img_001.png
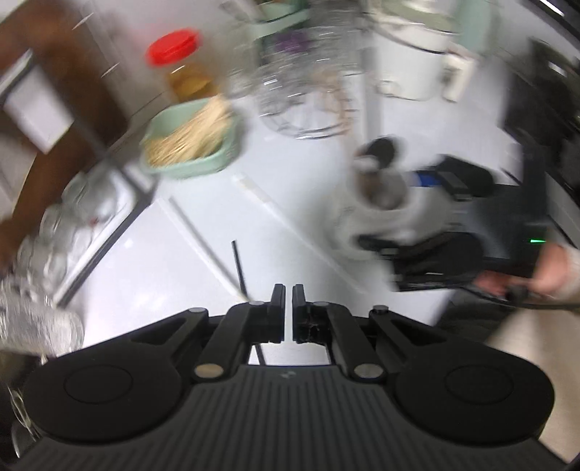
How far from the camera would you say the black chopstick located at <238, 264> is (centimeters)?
Roughly 36.1 cm
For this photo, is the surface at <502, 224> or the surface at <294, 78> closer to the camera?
The surface at <502, 224>
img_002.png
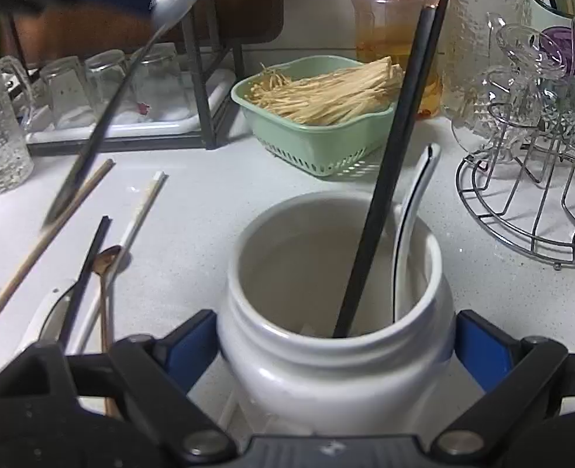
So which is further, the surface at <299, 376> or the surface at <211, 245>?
The surface at <211, 245>
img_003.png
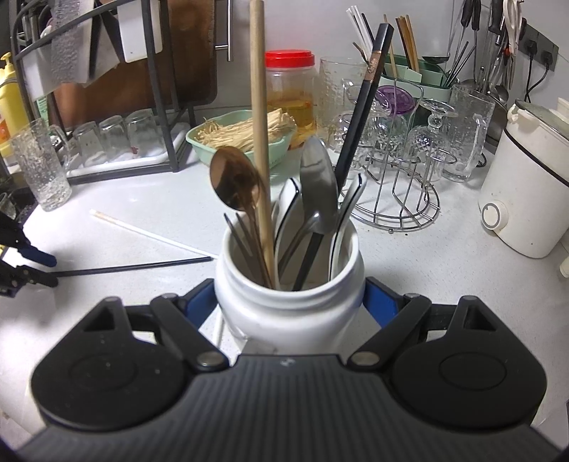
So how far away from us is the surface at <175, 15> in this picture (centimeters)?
Roughly 32.1 cm
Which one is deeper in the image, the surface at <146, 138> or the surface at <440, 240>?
The surface at <146, 138>
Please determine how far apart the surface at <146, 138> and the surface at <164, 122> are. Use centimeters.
Roughly 9.3 cm
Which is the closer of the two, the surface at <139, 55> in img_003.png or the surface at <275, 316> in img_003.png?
The surface at <275, 316> in img_003.png
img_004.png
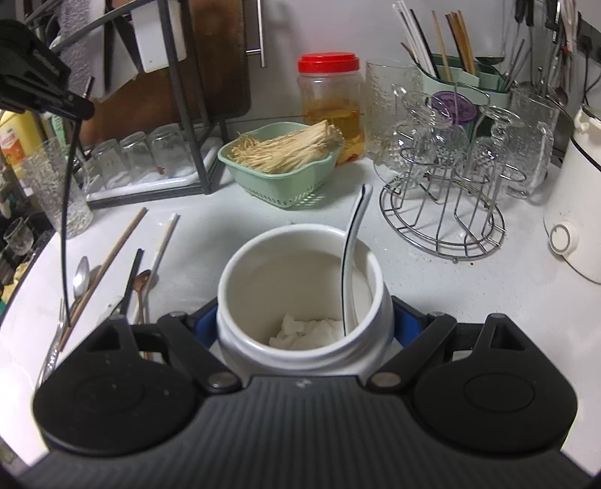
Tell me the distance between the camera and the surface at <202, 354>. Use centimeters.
Roughly 6.4 cm
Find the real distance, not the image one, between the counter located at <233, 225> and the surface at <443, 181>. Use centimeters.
Roughly 27.6 cm
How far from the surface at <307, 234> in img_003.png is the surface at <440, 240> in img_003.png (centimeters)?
Roughly 25.4 cm
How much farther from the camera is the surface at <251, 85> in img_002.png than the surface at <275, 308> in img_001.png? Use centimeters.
28.8 cm
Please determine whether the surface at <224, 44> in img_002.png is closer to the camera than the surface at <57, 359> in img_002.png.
No
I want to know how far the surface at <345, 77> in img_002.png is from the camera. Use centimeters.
Roughly 34.9 cm
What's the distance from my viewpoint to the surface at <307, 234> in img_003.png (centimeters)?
Roughly 11.7 cm
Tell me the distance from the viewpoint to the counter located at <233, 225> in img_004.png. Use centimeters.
Roughly 33.2 cm
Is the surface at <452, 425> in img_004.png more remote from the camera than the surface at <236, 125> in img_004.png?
No
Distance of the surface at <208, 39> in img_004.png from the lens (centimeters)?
Roughly 33.4 cm
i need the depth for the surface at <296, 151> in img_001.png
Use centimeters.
Roughly 43.7 cm
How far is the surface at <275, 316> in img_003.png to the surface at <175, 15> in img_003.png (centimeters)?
Roughly 48.9 cm
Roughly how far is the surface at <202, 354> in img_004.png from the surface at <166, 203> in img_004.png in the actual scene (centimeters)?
Roughly 37.4 cm
